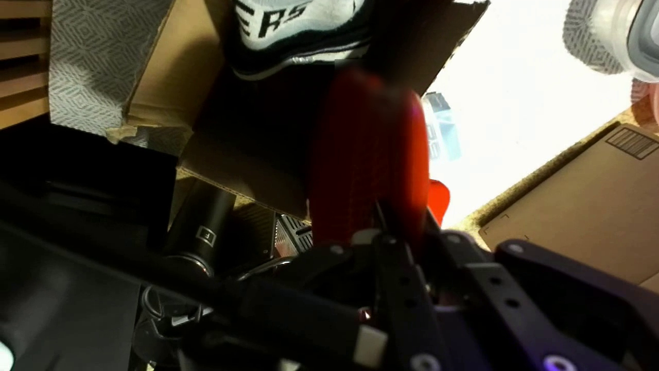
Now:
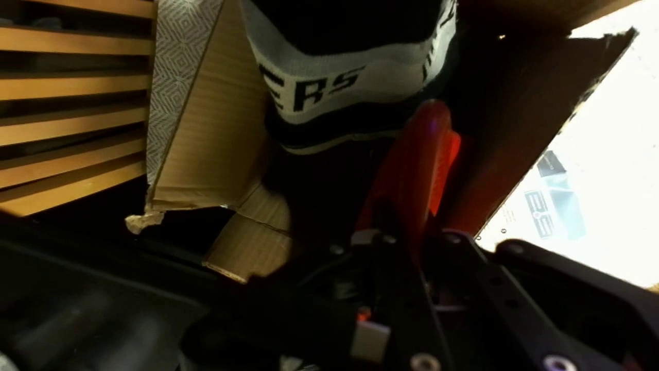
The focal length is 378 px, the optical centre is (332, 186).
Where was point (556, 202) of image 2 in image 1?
[442, 132]
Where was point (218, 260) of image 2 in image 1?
[200, 173]
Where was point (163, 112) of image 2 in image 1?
[68, 44]
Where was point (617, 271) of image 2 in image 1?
[478, 185]
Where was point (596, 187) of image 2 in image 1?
[468, 122]
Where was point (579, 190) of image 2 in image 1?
[458, 123]
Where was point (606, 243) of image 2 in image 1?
[473, 165]
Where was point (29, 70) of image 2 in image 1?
out of view
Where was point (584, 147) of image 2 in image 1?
[462, 91]
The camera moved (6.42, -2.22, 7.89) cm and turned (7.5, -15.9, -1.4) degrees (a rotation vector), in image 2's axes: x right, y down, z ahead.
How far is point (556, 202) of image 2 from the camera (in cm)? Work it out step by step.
Same point in image 1: (442, 132)
Lens distortion: small
Corrected for the turn = (442, 132) rotated by (-7.5, 15.9, 1.4) degrees = (568, 183)
Shift in y = 183 - 202 = -19 px
Pixels from centre = 183 - 186 = -3 px
Depth = (focal length * move down - pixels from centre * move ahead) / shift = (378 * (-2.22) - (-3) * 7.89) / (-19) = (-839.16 - (-23.67)) / (-19) = -815.49 / (-19) = 42.9 cm
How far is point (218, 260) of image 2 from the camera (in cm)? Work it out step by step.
Same point in image 1: (200, 173)
Lens distortion: small
Corrected for the turn = (200, 173) rotated by (-7.5, 15.9, 1.4) degrees = (309, 220)
Shift in x = 309 - 218 = 91 px
Pixels from centre = 309 - 332 = -23 px
Depth = (focal length * move right - pixels from centre * move ahead) / shift = (378 * 6.42 - (-23) * 7.89) / 91 = (2426.76 - (-181.47)) / 91 = 2608.23 / 91 = 28.7 cm
